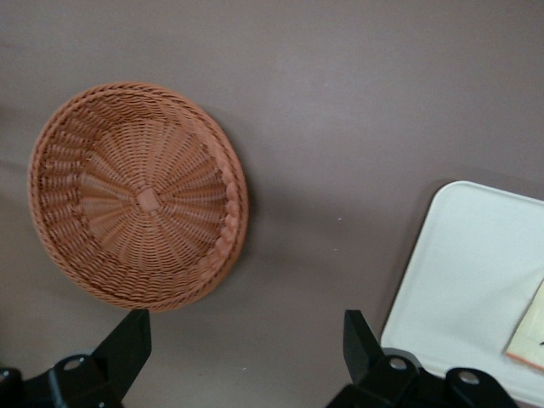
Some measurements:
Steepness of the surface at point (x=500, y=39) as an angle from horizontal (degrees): 0
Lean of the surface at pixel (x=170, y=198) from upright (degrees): 87
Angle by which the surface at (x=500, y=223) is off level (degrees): 1
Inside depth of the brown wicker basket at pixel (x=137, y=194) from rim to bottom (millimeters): 42
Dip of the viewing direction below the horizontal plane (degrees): 77
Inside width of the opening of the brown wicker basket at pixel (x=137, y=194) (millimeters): 272
